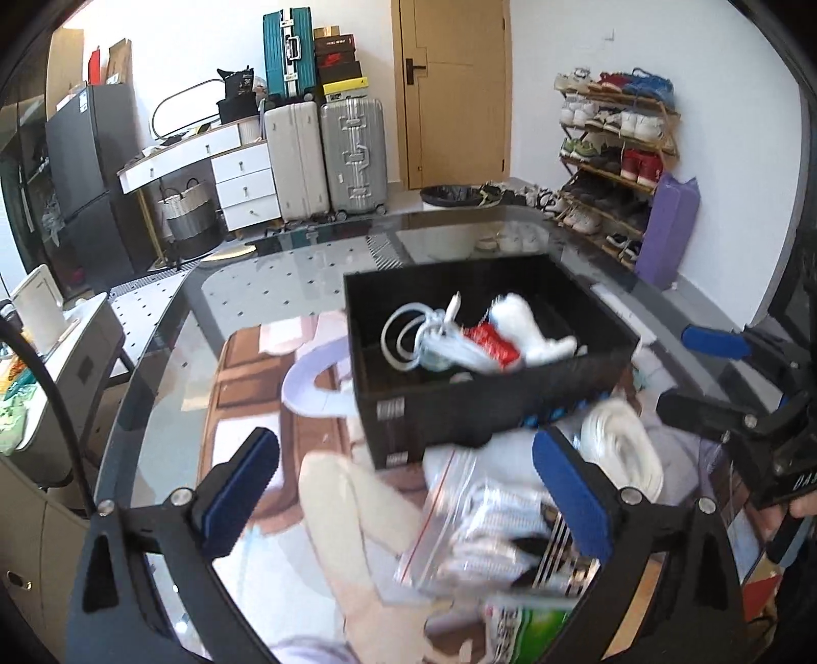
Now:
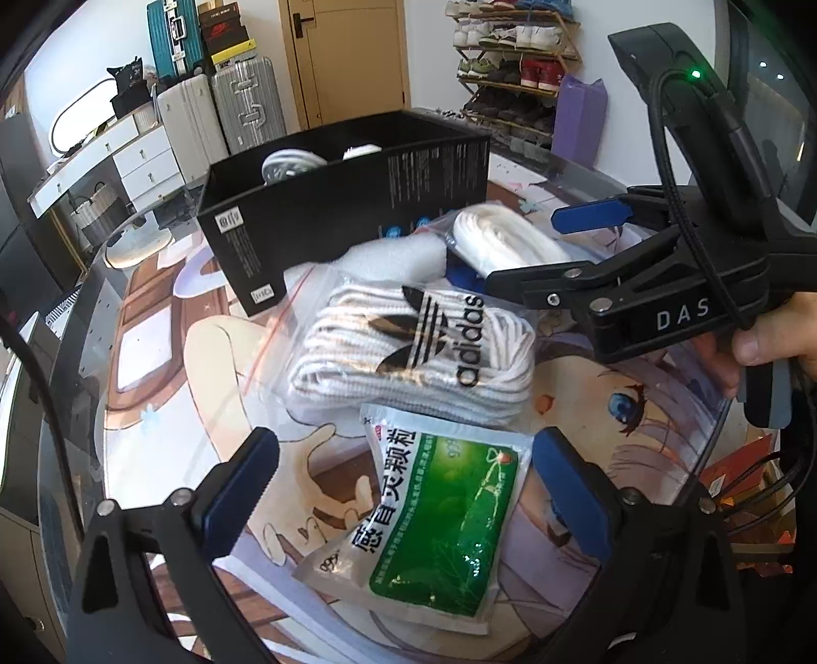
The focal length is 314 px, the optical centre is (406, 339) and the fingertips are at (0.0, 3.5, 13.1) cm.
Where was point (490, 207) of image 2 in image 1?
[617, 404]
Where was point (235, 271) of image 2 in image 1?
[377, 440]
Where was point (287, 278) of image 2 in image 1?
[427, 457]
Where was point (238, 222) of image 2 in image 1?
[399, 414]
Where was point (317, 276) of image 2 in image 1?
[460, 466]
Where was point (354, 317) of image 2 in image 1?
[497, 532]
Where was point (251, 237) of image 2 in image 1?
[406, 423]
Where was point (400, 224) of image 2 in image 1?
[538, 412]
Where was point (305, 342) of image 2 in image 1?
[452, 545]
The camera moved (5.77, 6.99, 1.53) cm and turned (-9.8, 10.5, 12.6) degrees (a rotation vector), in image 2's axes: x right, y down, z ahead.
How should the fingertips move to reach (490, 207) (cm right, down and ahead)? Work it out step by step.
Same point in image 1: (617, 404)
Lens distortion: too large to triangulate
Depth ≈ 18.3 cm
Right of the camera ≈ 5.4 cm
Down from the camera ≈ -8.4 cm
Offset = (right, down, depth) − fingertips = (5.4, -8.4, 18.3) − (0.0, 3.5, 13.1) = (5.4, -11.9, 5.2) cm
Would the fingertips close on that exact spot? no
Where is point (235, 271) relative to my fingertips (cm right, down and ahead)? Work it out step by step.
Same point in image 1: (377, 440)
Lens distortion: too large to triangulate
Depth ≈ 14.8 cm
Right of the camera ≈ -9.2 cm
Down from the camera ≈ -3.7 cm
Offset = (right, down, depth) − fingertips = (-9.2, -3.7, 14.8) − (0.0, 3.5, 13.1) = (-9.2, -7.2, 1.7) cm
Would the fingertips close on that exact spot? no
